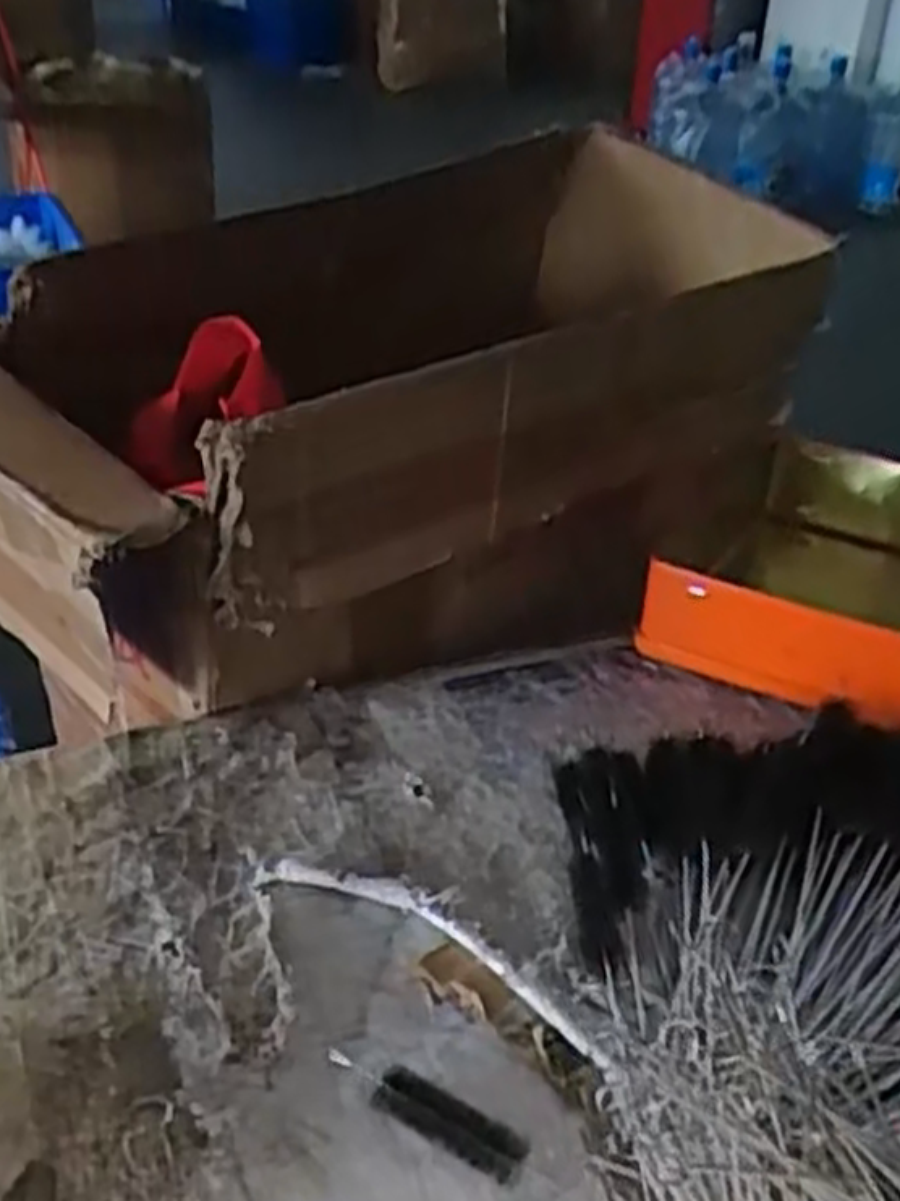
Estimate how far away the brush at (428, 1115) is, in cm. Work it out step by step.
Opposite edges: (328, 1049), (521, 1166)
Actual span across the view: about 8.7 cm
Apparent span = sqrt((521 - 328)^2 + (1166 - 1049)^2) = 226 px
Focal length: about 1220 px
Distance from the camera = focal length * actual span / apparent span = 1220 * 8.7 / 226 = 47.0 cm
